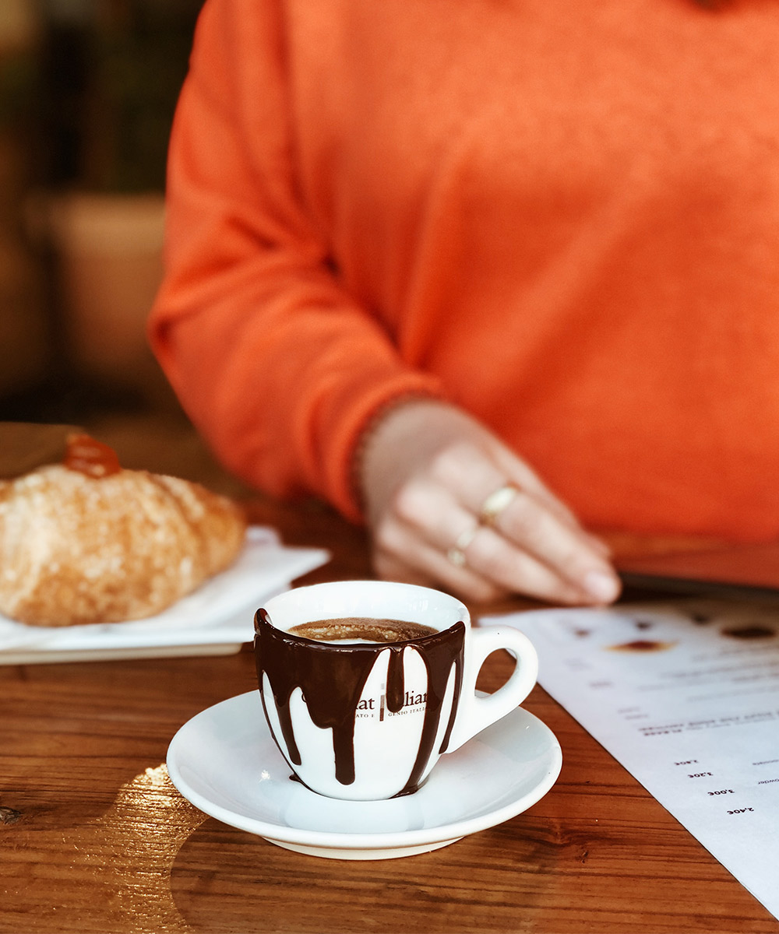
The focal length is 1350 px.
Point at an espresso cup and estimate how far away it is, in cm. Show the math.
Location: (378, 682)
Edge pixels: (260, 687), (535, 676)
Size in pixels = sqrt((535 - 260)^2 + (687 - 676)^2) = 275 px
True size: about 8.4 cm
Depth = focal length * true size / size in pixels = 1350 * 8.4 / 275 = 41.2 cm
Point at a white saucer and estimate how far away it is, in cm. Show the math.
Location: (358, 828)
Edge pixels: (173, 781), (544, 792)
Size in pixels = sqrt((544 - 173)^2 + (792 - 781)^2) = 371 px
True size: about 11.4 cm
Depth = focal length * true size / size in pixels = 1350 * 11.4 / 371 = 41.5 cm
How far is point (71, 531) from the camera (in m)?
0.535
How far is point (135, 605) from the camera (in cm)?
54.2
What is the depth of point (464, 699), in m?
0.427
